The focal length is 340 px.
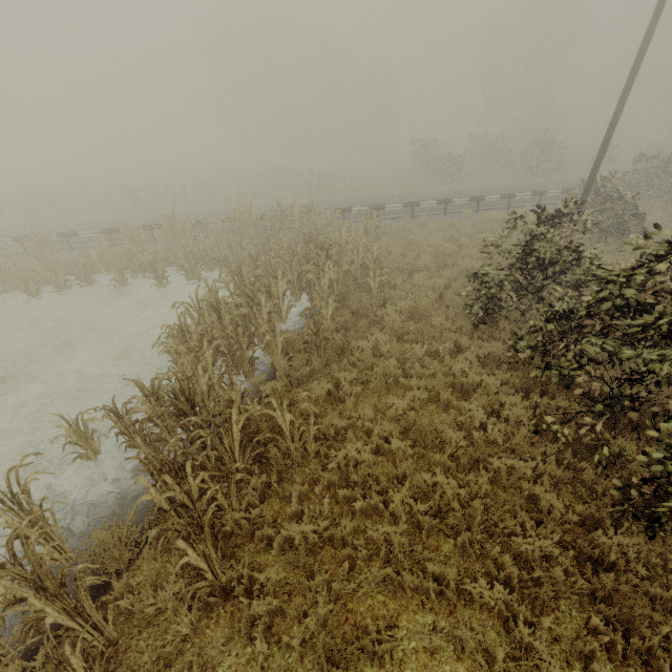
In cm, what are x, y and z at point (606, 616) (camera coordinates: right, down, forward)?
(311, 323, 387)

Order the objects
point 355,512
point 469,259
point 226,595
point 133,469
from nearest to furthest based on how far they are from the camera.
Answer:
1. point 226,595
2. point 355,512
3. point 133,469
4. point 469,259

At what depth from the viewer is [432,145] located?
1293 inches

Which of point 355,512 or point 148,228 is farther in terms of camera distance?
point 148,228

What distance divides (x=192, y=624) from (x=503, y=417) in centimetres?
562

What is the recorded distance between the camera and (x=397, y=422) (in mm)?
6625

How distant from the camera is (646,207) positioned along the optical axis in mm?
17875

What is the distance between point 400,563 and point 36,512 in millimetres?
4287

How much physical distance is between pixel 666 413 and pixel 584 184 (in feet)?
50.0

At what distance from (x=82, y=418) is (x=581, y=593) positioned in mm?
7920

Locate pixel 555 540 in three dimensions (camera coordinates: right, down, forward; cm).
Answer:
(278, 258, 424)

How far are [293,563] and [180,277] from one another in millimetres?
13672

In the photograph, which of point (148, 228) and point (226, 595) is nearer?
point (226, 595)

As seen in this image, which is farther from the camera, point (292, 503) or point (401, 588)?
point (292, 503)

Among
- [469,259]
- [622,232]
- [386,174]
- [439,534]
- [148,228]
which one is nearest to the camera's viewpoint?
[439,534]

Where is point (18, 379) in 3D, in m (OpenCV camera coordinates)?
(-8.90, 1.22, 9.41)

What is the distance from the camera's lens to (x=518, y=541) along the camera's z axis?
170 inches

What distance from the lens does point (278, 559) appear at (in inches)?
172

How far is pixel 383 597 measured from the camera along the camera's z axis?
419 centimetres

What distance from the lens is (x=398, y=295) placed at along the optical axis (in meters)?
9.91
